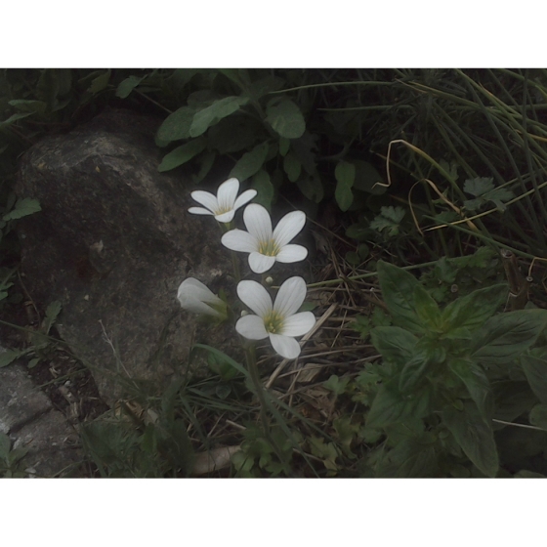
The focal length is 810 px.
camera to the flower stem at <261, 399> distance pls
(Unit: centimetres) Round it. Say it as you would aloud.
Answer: twenty-six centimetres
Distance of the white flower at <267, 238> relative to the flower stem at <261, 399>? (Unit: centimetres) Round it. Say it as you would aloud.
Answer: five centimetres
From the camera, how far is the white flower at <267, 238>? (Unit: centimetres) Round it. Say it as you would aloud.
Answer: twenty-six centimetres
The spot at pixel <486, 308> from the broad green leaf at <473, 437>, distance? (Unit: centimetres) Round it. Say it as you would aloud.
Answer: four centimetres
